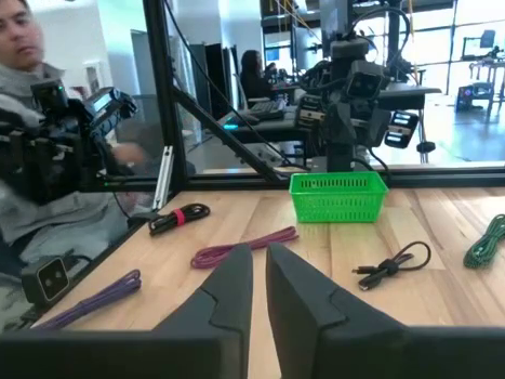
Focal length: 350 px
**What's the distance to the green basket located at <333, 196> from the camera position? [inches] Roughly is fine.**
22 inches

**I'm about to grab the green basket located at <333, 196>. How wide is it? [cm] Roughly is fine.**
14 centimetres

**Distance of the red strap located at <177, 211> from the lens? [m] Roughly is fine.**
0.63 metres

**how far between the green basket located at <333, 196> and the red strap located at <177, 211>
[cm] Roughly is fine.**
27 centimetres

